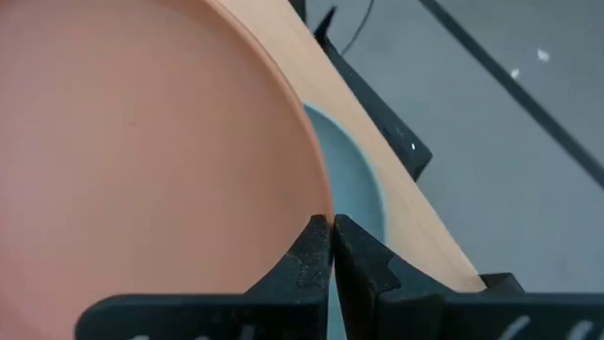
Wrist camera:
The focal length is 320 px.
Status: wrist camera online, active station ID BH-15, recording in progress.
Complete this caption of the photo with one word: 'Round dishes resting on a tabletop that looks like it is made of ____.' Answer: Wood
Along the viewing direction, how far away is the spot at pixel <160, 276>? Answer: 15.3 centimetres
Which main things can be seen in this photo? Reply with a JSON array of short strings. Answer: ["peach plate", "light blue plate", "table", "gripper", "floor"]
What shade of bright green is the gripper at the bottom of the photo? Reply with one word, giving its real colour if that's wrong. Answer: Black
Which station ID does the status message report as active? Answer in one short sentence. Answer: The active station ID is BH-15.
